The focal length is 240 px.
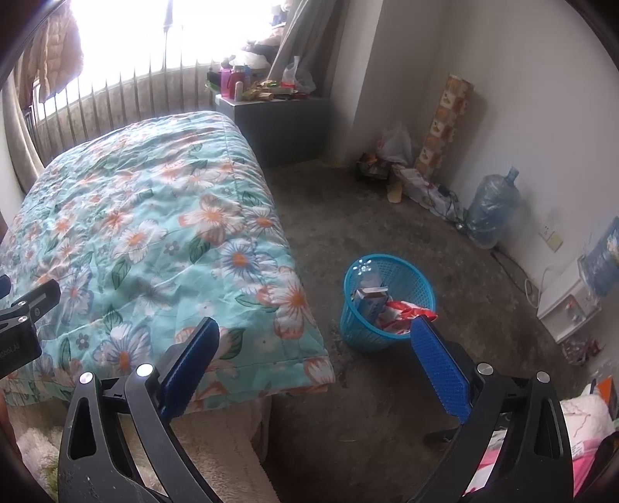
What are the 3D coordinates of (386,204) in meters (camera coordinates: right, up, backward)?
(0.372, 0.268, -1.212)

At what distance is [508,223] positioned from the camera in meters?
1.092

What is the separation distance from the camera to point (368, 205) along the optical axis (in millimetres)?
1174

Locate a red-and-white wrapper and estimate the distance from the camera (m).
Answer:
(406,312), 0.590 m

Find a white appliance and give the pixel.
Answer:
[569, 302]

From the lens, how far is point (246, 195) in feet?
0.938

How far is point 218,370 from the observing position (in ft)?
0.544

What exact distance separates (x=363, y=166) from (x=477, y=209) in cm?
69.6

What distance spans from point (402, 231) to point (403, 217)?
0.121 m

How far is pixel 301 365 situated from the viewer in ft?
0.617

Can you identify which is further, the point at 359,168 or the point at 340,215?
the point at 359,168

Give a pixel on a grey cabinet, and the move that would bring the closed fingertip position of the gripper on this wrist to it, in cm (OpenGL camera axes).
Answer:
[271, 128], offset (-22.8, 67.5, -94.1)

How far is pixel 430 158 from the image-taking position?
125.3cm

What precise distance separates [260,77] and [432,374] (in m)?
1.605

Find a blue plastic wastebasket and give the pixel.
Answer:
(387, 302)

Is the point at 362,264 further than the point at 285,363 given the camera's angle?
Yes

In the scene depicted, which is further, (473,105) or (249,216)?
(473,105)

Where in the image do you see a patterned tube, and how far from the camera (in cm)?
[445, 120], 105.2 cm

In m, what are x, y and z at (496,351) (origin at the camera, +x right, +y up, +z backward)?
(0.730, -0.394, -0.703)

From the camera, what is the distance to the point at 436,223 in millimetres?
1185

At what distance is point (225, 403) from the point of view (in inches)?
6.57

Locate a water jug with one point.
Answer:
(491,209)

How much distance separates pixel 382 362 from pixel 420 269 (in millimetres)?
455
